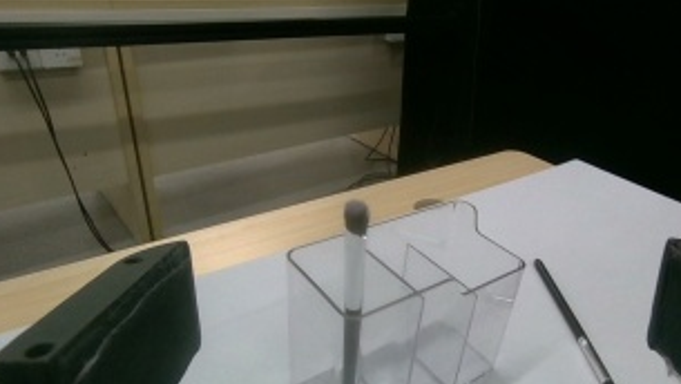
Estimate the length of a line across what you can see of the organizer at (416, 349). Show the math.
Actual size ~ 14.5 cm
Edge pixels: (290, 373), (497, 244)
Apparent size = sqrt((497 - 290)**2 + (373 - 244)**2) = 244 px
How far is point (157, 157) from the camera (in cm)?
143.3
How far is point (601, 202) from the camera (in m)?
0.560
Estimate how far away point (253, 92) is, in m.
1.533
